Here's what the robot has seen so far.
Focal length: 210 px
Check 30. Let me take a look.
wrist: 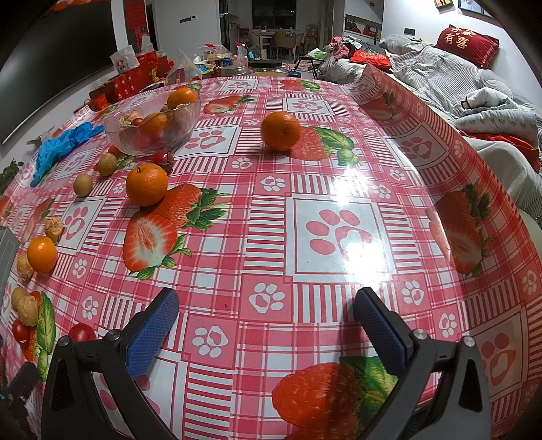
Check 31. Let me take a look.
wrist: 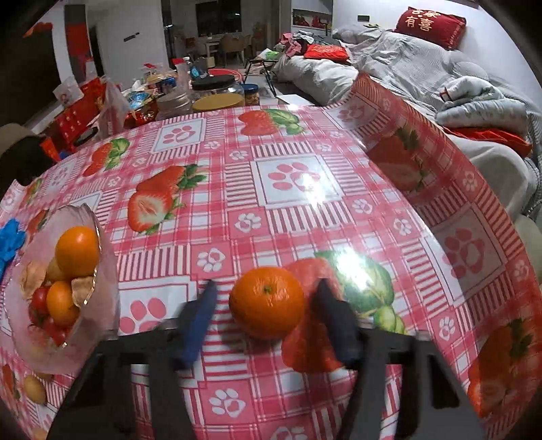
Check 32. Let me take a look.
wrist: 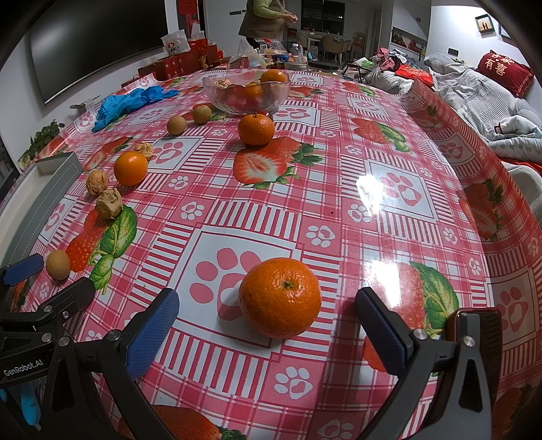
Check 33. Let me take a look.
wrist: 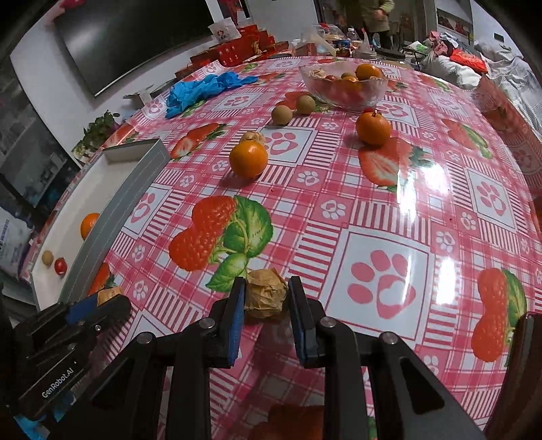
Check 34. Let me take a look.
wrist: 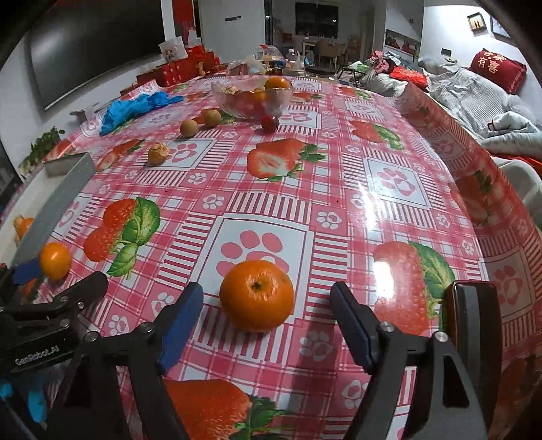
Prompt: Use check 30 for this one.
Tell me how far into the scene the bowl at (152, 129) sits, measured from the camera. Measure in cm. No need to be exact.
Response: 17 cm.

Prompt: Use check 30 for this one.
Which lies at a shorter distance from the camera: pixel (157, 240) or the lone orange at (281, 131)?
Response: Pixel (157, 240).

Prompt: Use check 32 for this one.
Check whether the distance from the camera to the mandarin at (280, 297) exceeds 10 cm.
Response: Nope.

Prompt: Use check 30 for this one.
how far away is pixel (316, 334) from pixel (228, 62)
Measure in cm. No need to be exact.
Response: 113 cm.

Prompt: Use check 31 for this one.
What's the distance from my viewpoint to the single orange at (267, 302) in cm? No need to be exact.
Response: 9 cm.

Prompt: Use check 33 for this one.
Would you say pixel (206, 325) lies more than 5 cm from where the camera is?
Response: Yep.

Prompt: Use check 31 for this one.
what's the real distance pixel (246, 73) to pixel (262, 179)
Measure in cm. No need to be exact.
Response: 210 cm.

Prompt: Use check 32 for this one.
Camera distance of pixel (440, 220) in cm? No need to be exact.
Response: 15 cm.

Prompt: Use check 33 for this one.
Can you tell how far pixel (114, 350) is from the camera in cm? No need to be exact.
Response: 13 cm.

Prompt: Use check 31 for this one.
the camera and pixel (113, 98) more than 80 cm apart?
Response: Nope.

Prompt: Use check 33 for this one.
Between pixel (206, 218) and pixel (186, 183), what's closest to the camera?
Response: Pixel (206, 218).

